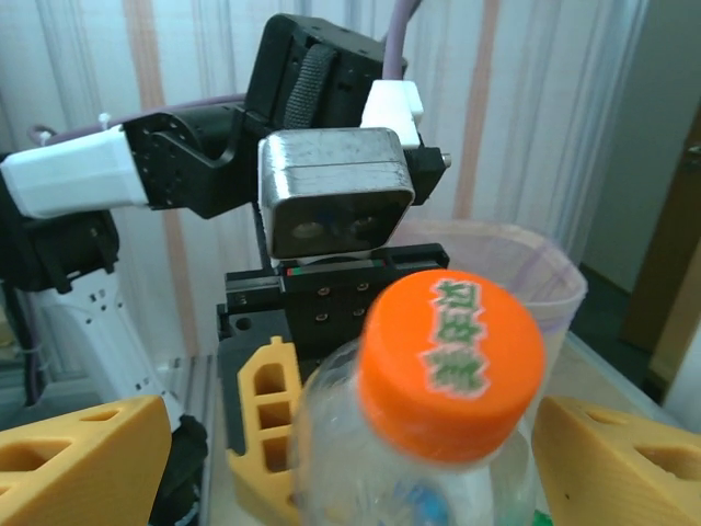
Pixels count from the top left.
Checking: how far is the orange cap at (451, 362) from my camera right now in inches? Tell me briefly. The distance from the camera to the orange cap at (451, 362) is 2.7 inches.
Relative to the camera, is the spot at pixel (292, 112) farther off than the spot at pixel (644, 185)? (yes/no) No.
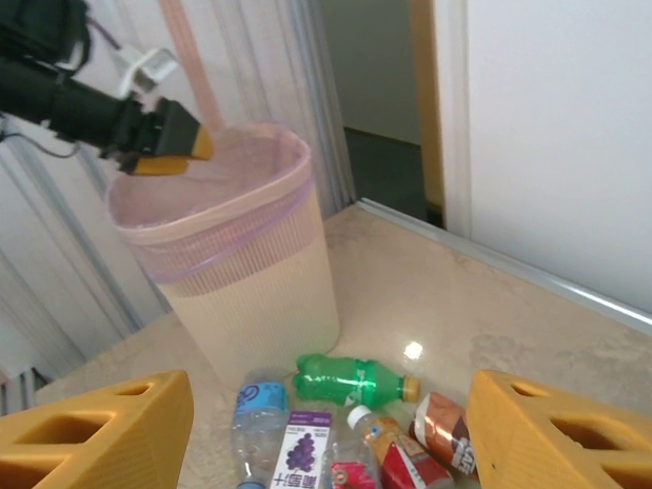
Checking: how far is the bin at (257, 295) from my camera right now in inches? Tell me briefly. The distance from the camera to the bin at (257, 295) is 20.2 inches.
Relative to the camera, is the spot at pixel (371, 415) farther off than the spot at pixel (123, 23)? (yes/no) No.
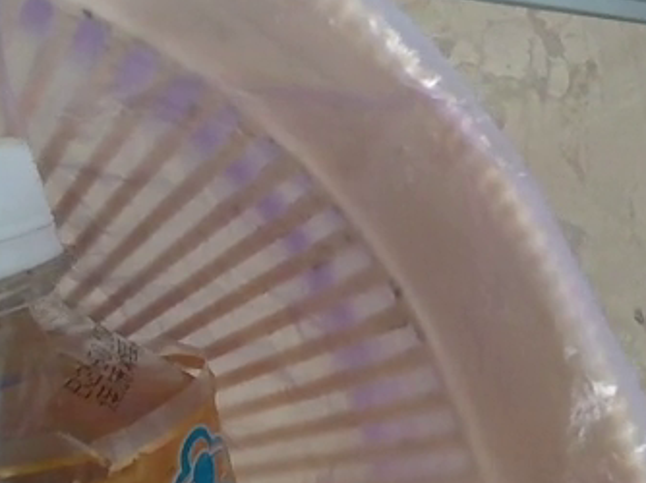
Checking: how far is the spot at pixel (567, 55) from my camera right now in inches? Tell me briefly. The distance from the camera to the spot at pixel (567, 55) is 25.4 inches.
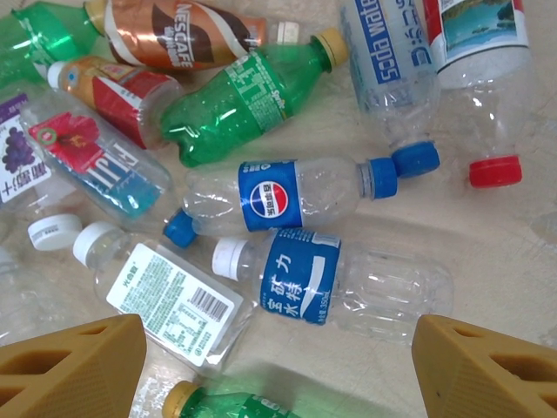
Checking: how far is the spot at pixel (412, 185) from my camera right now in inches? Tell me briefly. The distance from the camera to the spot at pixel (412, 185) is 11.0 inches.
